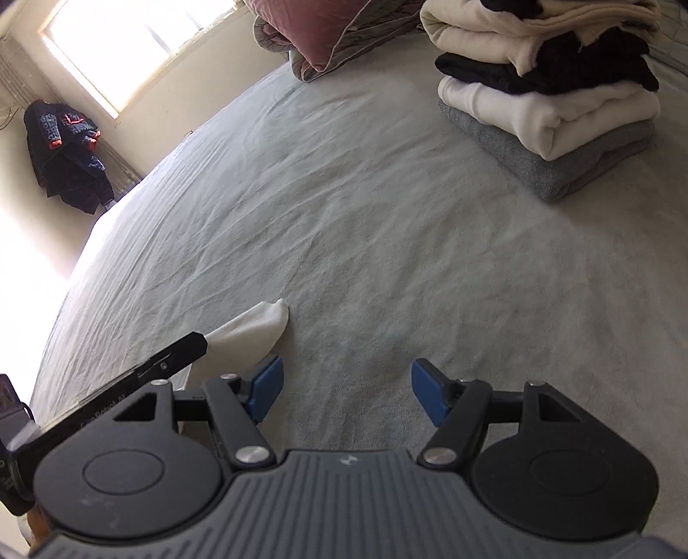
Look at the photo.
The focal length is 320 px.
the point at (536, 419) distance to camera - 2.4 in
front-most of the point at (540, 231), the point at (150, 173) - The point at (540, 231)
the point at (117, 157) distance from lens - 80.9 in
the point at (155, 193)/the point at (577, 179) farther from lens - The point at (155, 193)
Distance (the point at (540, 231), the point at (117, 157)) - 117.7 in
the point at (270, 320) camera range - 10.5 in
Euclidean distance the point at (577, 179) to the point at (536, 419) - 8.8 in
